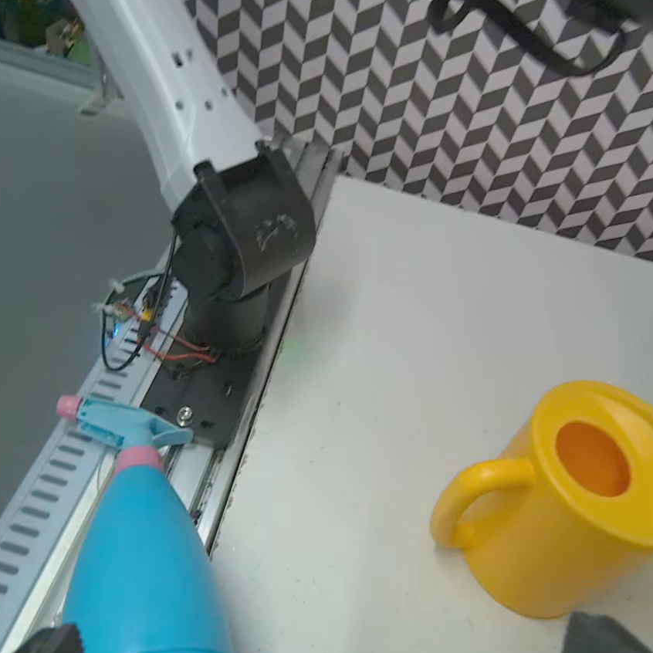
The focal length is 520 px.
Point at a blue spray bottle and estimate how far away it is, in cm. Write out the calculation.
Position in the image: (147, 614)
Edge pixels: (71, 581), (211, 575)
Span in the image = sqrt((211 - 71)^2 + (581 - 575)^2) = 140 px
Actual span: about 7.1 cm
Depth = focal length * actual span / span in the image = 520 * 7.1 / 140 = 26.4 cm
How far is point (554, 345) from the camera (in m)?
0.498
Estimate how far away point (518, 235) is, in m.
0.596
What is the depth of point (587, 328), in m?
0.521
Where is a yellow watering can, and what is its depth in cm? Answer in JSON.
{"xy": [600, 488], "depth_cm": 29.6}
